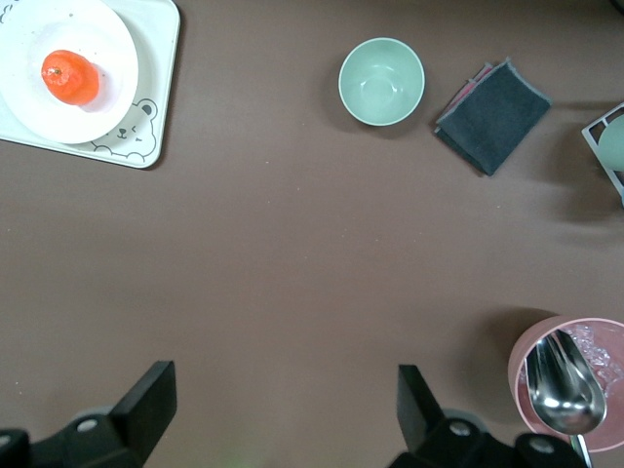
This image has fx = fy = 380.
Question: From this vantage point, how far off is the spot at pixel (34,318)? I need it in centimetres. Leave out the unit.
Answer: 65.8

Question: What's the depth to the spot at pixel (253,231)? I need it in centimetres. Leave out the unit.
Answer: 62.1

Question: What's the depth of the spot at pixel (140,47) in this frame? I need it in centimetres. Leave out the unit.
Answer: 59.6

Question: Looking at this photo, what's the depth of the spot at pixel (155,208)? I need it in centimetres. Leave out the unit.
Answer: 62.6

